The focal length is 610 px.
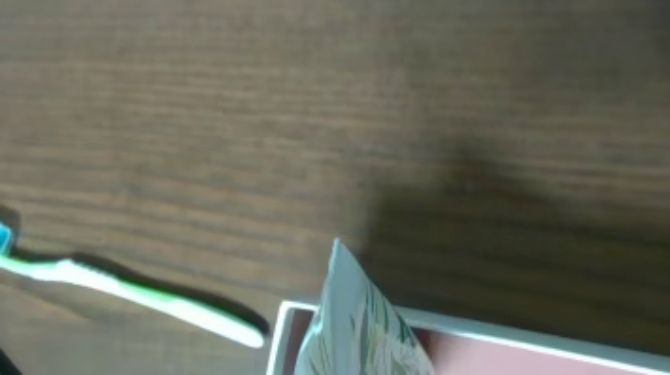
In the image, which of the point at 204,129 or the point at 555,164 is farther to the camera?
the point at 204,129

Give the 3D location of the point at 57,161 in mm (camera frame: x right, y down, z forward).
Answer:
(-151, -14, 334)

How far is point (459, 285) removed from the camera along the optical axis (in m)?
0.279

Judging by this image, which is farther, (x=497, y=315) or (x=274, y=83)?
(x=274, y=83)

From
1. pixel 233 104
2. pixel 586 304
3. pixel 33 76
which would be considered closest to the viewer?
pixel 586 304

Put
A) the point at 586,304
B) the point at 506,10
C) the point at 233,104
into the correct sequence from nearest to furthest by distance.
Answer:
the point at 586,304
the point at 506,10
the point at 233,104

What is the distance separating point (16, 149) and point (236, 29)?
0.141m

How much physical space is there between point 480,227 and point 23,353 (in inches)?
9.74

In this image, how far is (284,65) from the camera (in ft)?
1.032

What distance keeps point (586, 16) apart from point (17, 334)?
0.329 metres

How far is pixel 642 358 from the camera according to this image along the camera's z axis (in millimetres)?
249

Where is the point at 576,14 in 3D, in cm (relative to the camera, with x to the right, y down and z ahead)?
(11.2, -8.0, 28.8)

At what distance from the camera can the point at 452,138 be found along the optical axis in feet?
0.954

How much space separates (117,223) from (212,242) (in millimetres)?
54

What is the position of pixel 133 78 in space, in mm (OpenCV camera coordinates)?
(-108, -58, 332)

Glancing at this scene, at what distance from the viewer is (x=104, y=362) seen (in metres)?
0.311

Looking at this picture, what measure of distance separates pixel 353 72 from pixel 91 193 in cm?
15.3

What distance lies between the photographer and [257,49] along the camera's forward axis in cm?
31.9

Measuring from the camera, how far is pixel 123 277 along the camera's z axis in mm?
315

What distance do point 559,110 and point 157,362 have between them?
23.0 cm

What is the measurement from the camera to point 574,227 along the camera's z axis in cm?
27.3

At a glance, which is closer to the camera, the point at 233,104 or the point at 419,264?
the point at 419,264

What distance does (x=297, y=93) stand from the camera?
0.311 meters
